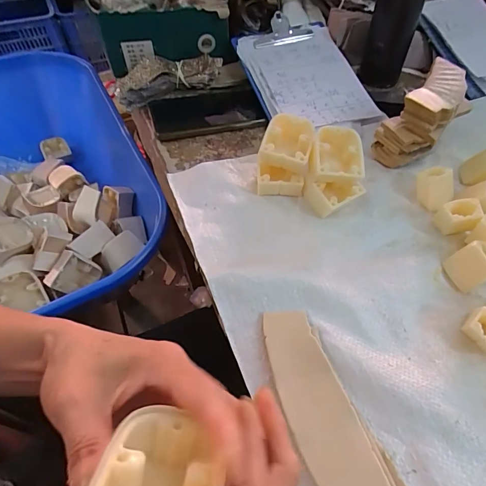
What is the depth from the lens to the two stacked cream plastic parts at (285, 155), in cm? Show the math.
Edge pixels: (292, 114), (275, 195)
Actual span across the line of sight ≈ 8.9 cm
Span in pixels = sqrt((292 - 275)^2 + (195 - 114)^2) = 83 px
Focal length ≈ 360 px
Depth = focal length * actual span / span in pixels = 360 * 8.9 / 83 = 38.6 cm
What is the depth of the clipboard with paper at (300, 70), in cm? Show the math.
Edge pixels: (235, 42), (383, 115)
Actual span across the line of sight ≈ 23.1 cm
Span in pixels = sqrt((383 - 235)^2 + (115 - 42)^2) = 165 px
Depth = focal length * actual span / span in pixels = 360 * 23.1 / 165 = 50.4 cm
